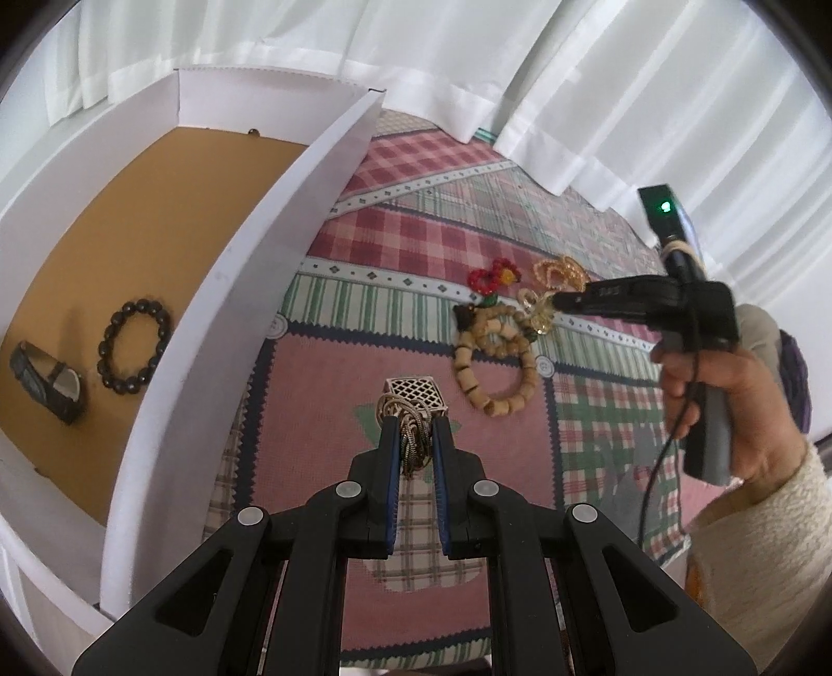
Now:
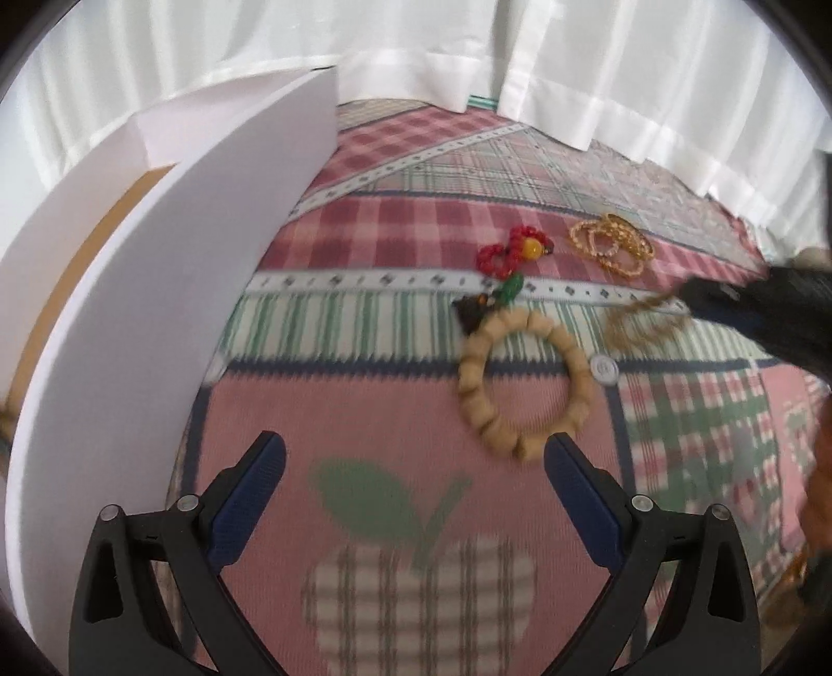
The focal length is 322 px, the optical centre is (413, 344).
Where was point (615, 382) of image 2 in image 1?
[550, 377]
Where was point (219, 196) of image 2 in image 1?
[311, 197]
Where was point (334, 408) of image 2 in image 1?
[373, 367]
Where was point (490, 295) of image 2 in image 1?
[476, 305]
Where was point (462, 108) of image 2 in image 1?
[466, 139]
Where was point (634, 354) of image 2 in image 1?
[566, 360]
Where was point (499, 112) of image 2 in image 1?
[495, 147]
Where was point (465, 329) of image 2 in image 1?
[459, 326]
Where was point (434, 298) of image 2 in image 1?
[440, 301]
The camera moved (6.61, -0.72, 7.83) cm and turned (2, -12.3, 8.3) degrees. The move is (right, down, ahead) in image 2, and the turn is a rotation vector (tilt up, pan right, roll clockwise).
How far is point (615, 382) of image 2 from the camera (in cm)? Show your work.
Match in image 1: (550, 377)
Lens distortion: too large to triangulate
Estimated depth ≈ 17.8 cm
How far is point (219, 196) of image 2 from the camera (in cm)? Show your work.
Match in image 1: (311, 197)
Lens distortion: too large to triangulate
Estimated depth ≈ 14.0 cm
